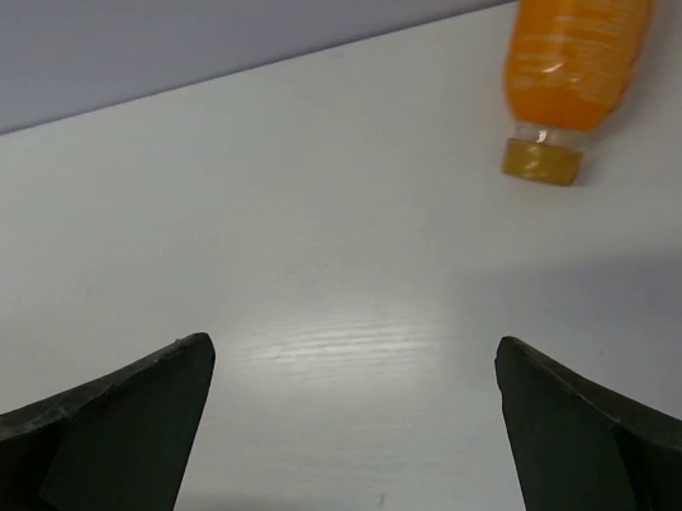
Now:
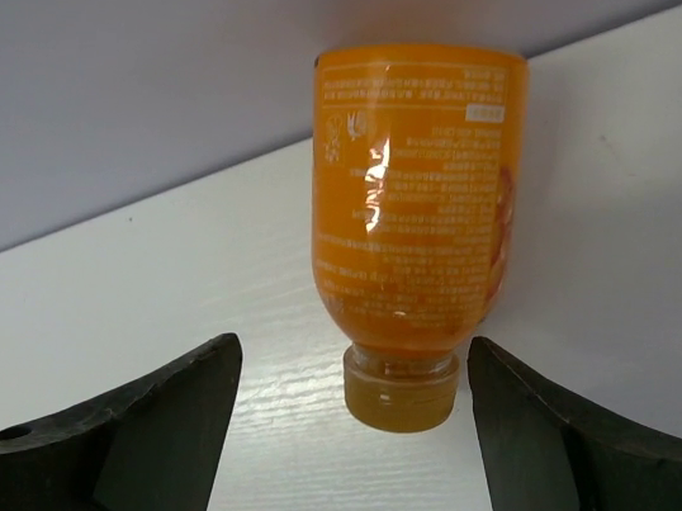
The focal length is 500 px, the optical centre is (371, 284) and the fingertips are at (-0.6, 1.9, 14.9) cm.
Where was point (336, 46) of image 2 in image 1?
out of view
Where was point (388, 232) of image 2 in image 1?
[575, 29]
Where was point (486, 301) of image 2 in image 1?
[621, 92]
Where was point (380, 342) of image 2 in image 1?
[545, 113]
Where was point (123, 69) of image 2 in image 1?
out of view
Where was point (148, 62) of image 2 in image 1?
out of view
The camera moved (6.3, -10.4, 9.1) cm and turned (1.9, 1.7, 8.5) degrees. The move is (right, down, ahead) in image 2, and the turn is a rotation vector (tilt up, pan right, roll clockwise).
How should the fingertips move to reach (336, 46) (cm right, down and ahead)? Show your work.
Same point in image 1: out of view, so can't triangulate
Depth ~ 14.4 cm
Right of the camera = (x - centre x) * depth / focal length = (336 - 371) * 14.4 / 500 = -1.0 cm
Down from the camera = (y - centre y) * depth / focal length = (46 - 284) * 14.4 / 500 = -6.9 cm
From the fingertips = (right, down, depth) - fingertips = (-1.0, -6.9, 14.4) - (-0.6, 1.9, 14.9) = (-0.4, -8.8, -0.5) cm
Would the fingertips close on that exact spot? no
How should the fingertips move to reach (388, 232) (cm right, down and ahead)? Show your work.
Same point in image 1: (575, 29)
Lens distortion: small
Without the rotation = (575, 29) rotated by (-1.9, -1.7, -8.5) degrees = (517, 27)
Shift in y = 27 - 232 = -205 px
Pixels from centre = 27 - 284 = -257 px
Depth = (focal length * move down - pixels from centre * move ahead) / shift = (500 * (-10.4) - (-257) * 9.1) / (-205) = (-5200 - (-2338.7)) / (-205) = -2861.3 / (-205) = 14.0 cm
Right of the camera = (x - centre x) * depth / focal length = (388 - 371) * 14.0 / 500 = 0.5 cm
Down from the camera = (y - centre y) * depth / focal length = (232 - 284) * 14.0 / 500 = -1.5 cm
From the fingertips = (right, down, depth) - fingertips = (0.5, -1.5, 14.0) - (-0.6, 1.9, 14.9) = (1.1, -3.4, -0.9) cm
Would the fingertips close on that exact spot? no
